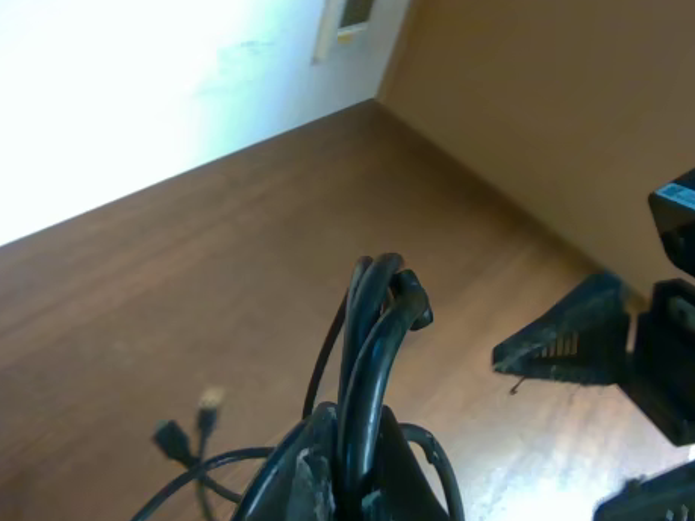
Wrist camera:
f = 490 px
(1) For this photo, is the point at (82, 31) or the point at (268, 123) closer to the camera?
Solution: the point at (82, 31)
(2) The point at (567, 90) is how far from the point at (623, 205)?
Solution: around 21.9 cm
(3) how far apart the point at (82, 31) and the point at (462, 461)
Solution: around 62.1 cm
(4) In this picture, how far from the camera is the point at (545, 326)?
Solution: around 25.3 cm
